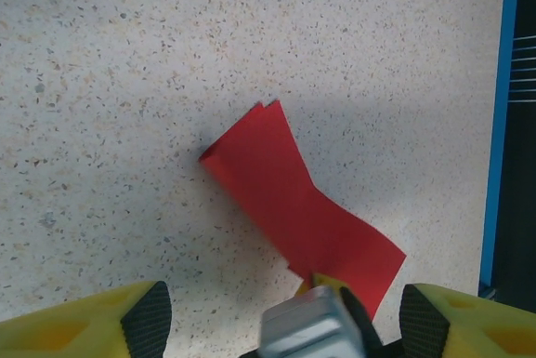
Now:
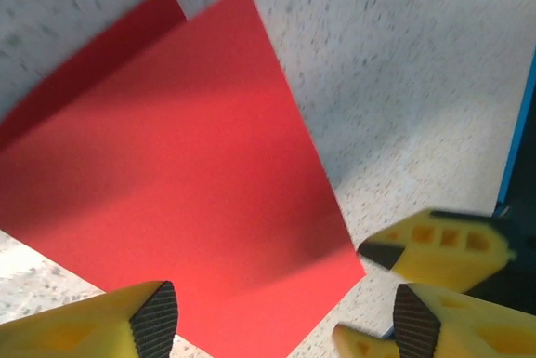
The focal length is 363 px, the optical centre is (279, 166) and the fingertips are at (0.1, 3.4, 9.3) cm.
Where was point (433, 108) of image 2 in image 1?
[399, 197]
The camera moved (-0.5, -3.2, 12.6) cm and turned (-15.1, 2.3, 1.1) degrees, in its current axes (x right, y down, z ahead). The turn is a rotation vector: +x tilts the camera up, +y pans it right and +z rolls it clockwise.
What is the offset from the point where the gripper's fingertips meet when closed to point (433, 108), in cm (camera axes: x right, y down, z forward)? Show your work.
In image 1: (399, 197)
Lens distortion: small
Corrected for the turn = (399, 197) rotated by (15.1, -2.3, -1.1) degrees = (384, 99)
Parallax in x = 384 - 433 = -49 px
Pixels from centre = 384 - 279 = 105 px
Depth = (focal length * move right - pixels from centre * move ahead) / parallax = (363 * (-0.5) - 105 * 12.6) / (-49) = (-181.5 - 1323) / (-49) = -1504.5 / (-49) = 30.7 cm
Right of the camera: about 13.1 cm
Down from the camera: about -5.0 cm
Offset = (right, down, depth) - fingertips = (13.1, -5.0, 30.7) - (0.1, 3.4, 9.3) = (13.0, -8.4, 21.4) cm
Between the fingers? no
